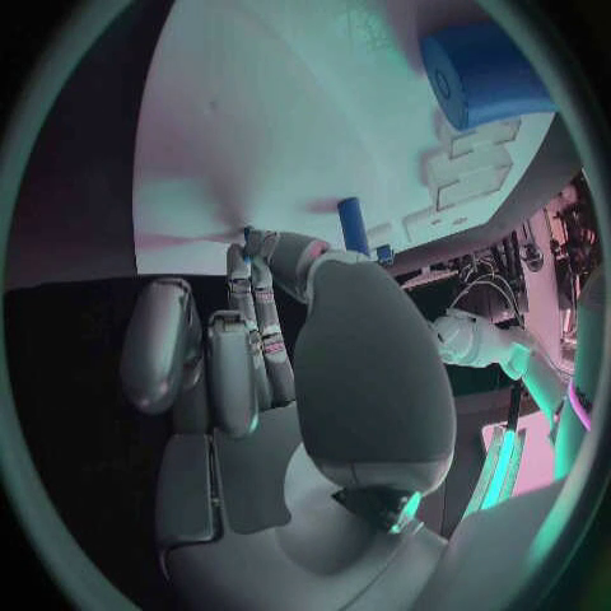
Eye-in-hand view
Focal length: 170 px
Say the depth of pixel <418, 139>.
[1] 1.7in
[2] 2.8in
[2]
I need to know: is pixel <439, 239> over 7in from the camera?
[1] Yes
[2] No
[1]
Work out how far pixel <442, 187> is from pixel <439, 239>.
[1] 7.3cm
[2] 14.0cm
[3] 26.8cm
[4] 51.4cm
[3]
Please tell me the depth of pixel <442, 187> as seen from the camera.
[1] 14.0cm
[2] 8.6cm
[2]
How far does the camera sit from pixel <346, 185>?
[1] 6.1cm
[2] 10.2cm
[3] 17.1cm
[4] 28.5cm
[2]
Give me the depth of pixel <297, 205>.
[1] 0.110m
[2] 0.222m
[1]
